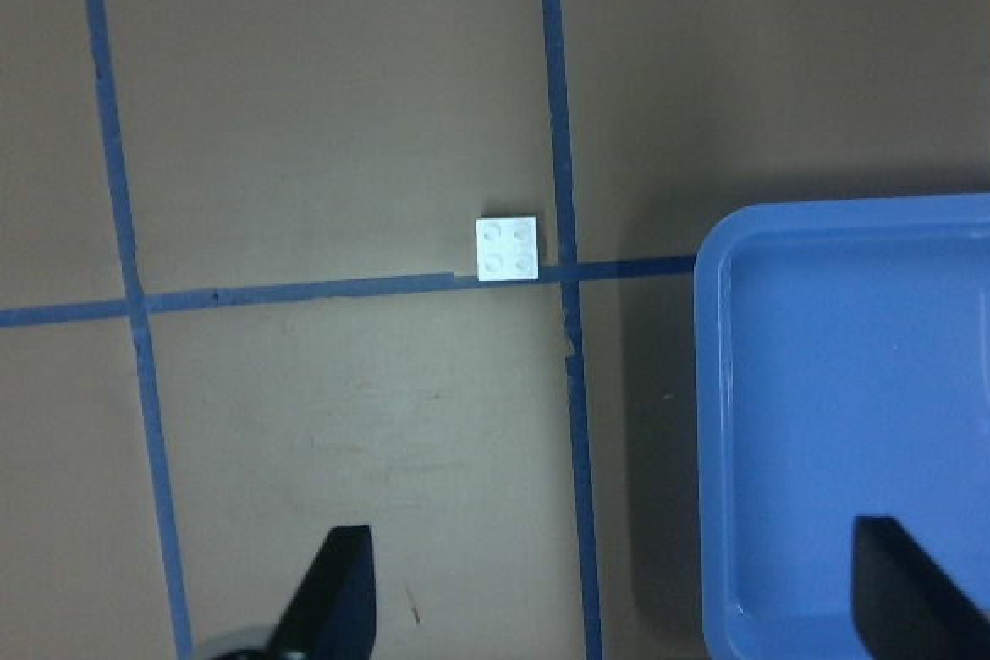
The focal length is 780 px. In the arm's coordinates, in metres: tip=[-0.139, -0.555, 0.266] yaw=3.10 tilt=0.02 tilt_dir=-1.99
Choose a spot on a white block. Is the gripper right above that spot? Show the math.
White block: at (505, 237)
Where the gripper would land: (569, 312)
Error right in the image: about -0.034 m
Error up in the image: about 0.044 m
Image right, in the arm's axes = (cos(yaw), sin(yaw)) = (cos(3.10), sin(3.10)) = (-0.999, 0.042)
Image up, in the arm's axes = (-sin(yaw), cos(yaw)) = (-0.042, -0.999)
Move = error right * image right + error up * image up = -0.034 * (-0.999, 0.042) + 0.044 * (-0.042, -0.999) = (0.032, -0.045) m
New position = tip + move = (-0.139, -0.555) + (0.032, -0.045) = (-0.107, -0.600) m
Length of the move = sqrt(0.032^2 + (-0.045)^2) = 0.055 m
Lined up (within 0.02 m)? 0.055 >= 0.02, so no
